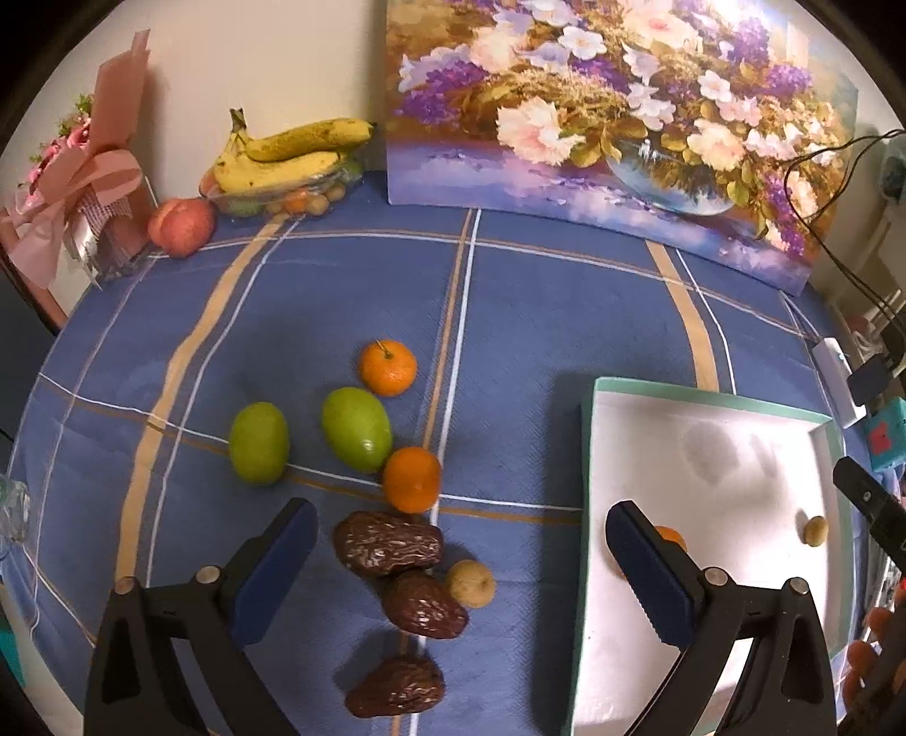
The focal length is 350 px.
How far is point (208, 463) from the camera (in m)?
0.192
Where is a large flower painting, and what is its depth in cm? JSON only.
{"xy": [589, 144], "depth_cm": 25.9}
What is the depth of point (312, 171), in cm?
28.6
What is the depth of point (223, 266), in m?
0.289
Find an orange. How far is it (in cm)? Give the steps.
Position in the image: (410, 484)
Endpoints: (409, 513), (413, 447)
Span in pixels = sqrt((413 - 409)^2 + (513 - 447)^2) = 66 px
Physical span: about 3.4 cm
Depth = focal length * physical span / span in pixels = 350 * 3.4 / 66 = 18.0 cm
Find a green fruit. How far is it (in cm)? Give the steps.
Position in the image: (354, 418)
Endpoints: (329, 444), (387, 415)
Span in pixels = sqrt((387 - 329)^2 + (444 - 415)^2) = 65 px
Physical span: about 3.6 cm
Depth = focal length * physical span / span in pixels = 350 * 3.6 / 65 = 19.4 cm
